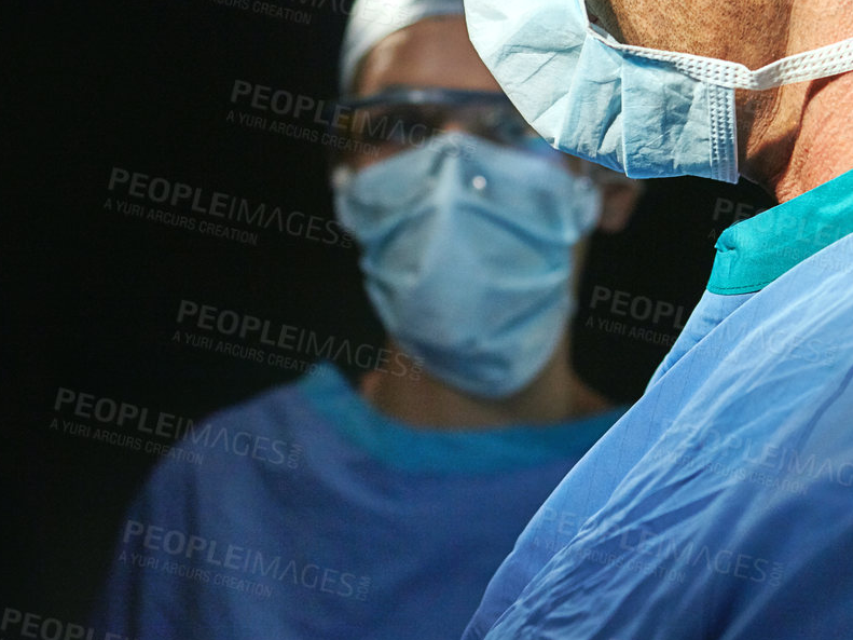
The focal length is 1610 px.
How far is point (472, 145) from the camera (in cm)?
90.5
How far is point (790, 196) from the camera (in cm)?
50.6
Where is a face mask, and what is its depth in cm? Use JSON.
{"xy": [470, 254], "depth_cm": 91.4}
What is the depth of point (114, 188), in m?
0.895
